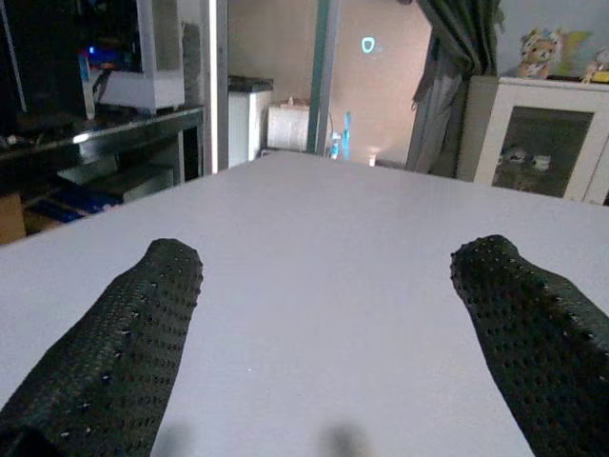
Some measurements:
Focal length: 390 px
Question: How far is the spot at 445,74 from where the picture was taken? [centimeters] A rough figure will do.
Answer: It's about 134 centimeters away.

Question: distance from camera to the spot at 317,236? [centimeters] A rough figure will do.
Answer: Looks like 40 centimeters.

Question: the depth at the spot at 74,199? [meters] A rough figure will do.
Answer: Around 0.89 meters.

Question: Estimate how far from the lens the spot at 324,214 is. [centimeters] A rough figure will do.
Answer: It's roughly 47 centimeters from the lens.

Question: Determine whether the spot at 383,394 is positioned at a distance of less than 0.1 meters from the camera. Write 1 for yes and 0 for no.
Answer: 0

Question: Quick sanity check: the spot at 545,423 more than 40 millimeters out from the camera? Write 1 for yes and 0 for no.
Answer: 1

